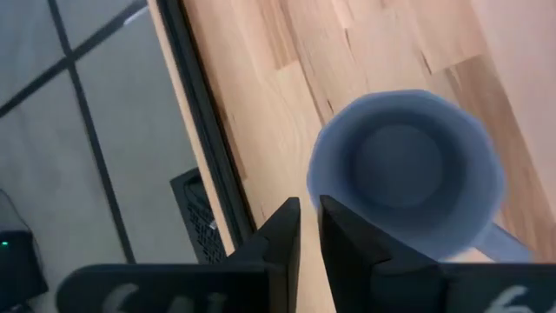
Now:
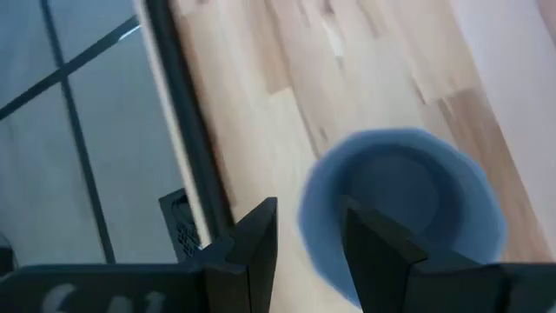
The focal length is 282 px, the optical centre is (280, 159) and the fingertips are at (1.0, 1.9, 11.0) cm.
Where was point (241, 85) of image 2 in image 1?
[249, 62]
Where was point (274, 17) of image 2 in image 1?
out of view
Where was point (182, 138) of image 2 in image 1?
[193, 119]
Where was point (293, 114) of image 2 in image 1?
[300, 86]
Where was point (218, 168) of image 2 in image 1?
[228, 143]
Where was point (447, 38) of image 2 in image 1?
[455, 7]
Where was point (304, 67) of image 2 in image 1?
[311, 41]
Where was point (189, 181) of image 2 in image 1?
[202, 163]
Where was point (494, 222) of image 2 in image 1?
[494, 186]
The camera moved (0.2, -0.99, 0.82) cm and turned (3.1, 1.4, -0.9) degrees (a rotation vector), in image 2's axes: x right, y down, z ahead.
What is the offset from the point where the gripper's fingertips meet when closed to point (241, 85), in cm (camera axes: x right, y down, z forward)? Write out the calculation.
Match in image 1: (249, 62)
Lens distortion: small
Without the rotation = (249, 62) rotated by (-3.1, -1.4, 0.9) degrees = (244, 78)
Disparity in y = 78 - 85 = -7 px, too small to triangulate
Depth ~ 27.2 cm
Right of the camera = (x - centre x) * depth / focal length = (241 - 280) * 27.2 / 282 = -3.8 cm
Down from the camera = (y - centre y) * depth / focal length = (85 - 159) * 27.2 / 282 = -7.1 cm
Offset = (right, down, depth) - fingertips = (-3.8, -7.1, 27.2) - (1.0, 1.9, 11.0) = (-4.8, -9.0, 16.2) cm
Is that point where the fingertips would close? no
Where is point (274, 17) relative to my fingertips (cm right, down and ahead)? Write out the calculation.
Match in image 1: out of view, so can't triangulate
Depth ~ 25.8 cm
Right of the camera = (x - centre x) * depth / focal length = (274 - 280) * 25.8 / 282 = -0.5 cm
Down from the camera = (y - centre y) * depth / focal length = (17 - 159) * 25.8 / 282 = -13.0 cm
Offset = (right, down, depth) - fingertips = (-0.5, -13.0, 25.8) - (1.0, 1.9, 11.0) = (-1.5, -14.9, 14.8) cm
Is that point where the fingertips would close? no
